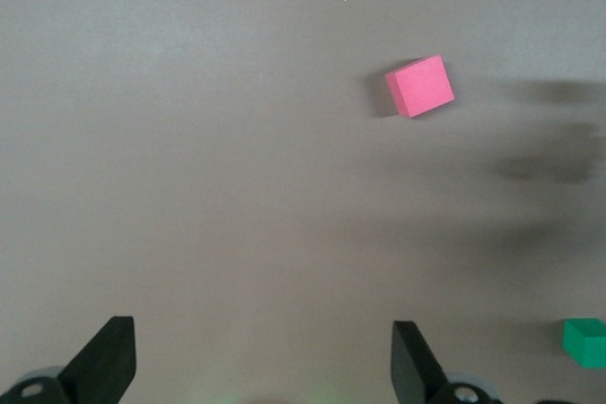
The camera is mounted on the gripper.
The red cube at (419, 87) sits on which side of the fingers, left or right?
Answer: Right.
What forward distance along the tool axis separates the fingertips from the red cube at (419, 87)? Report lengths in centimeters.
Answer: Around 39.0 cm.
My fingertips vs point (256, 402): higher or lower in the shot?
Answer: Higher.
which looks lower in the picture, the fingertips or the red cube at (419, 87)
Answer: The fingertips.
